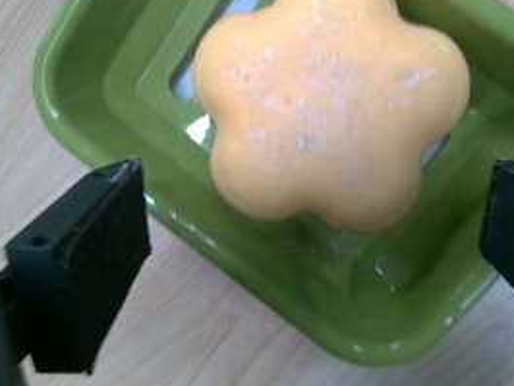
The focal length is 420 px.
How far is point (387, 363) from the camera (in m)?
0.107
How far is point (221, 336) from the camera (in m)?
0.153
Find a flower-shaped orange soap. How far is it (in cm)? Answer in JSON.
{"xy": [331, 83], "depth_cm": 7.7}
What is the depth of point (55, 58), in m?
0.102
